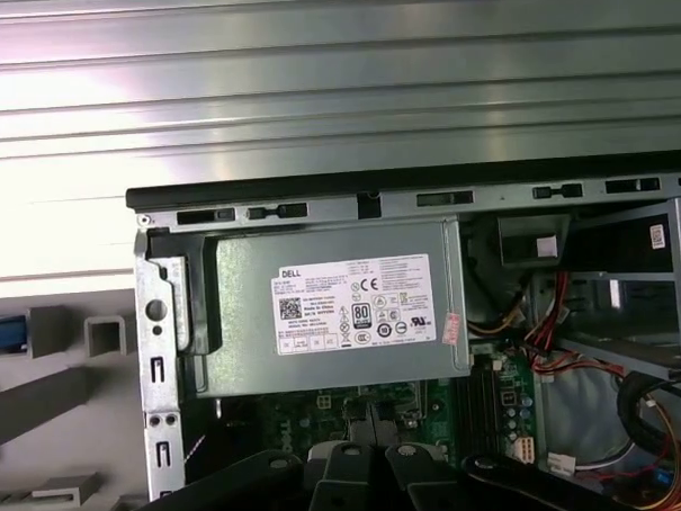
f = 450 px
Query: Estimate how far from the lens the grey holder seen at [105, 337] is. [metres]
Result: It's about 0.336 metres away.
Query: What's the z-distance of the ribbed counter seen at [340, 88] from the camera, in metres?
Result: Close to 0.378 metres.
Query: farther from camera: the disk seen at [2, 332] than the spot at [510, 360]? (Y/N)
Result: N
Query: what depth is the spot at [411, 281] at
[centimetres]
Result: The camera is 21.6 centimetres from the spot at [411, 281].
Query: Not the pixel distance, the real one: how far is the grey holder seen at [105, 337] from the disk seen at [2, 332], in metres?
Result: approx 0.064 metres
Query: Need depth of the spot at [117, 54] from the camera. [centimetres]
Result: 37.6 centimetres.
